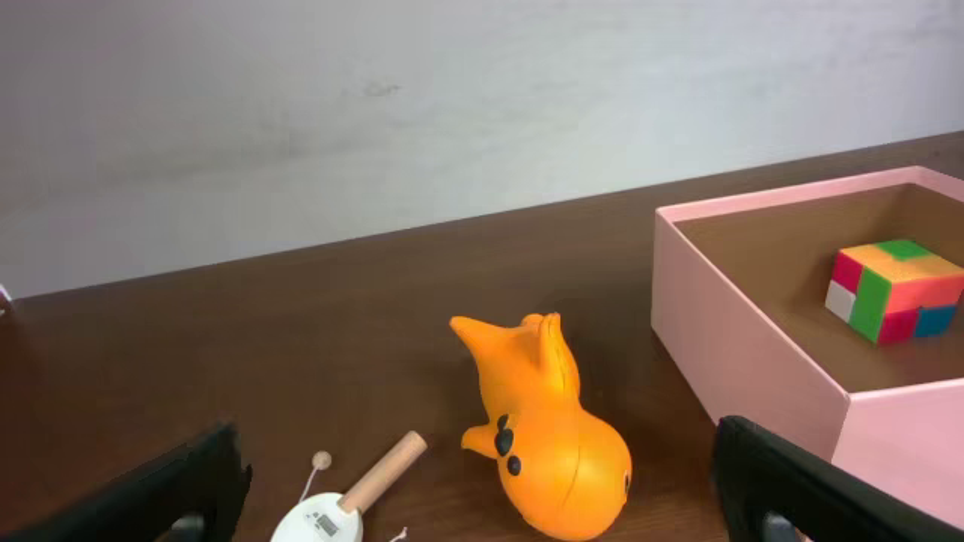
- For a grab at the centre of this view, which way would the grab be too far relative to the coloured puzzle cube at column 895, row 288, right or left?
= left
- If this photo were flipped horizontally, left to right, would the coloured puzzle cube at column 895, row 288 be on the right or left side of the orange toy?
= left
